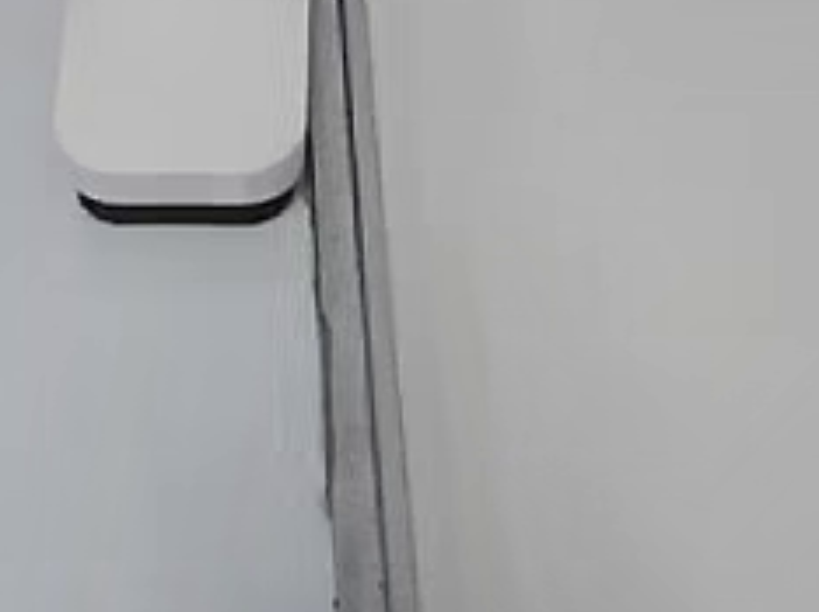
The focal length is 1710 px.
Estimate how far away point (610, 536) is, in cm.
37.5
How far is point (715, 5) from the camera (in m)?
0.471
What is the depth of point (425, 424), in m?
0.393
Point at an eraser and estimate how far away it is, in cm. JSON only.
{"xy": [187, 22], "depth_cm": 42.6}
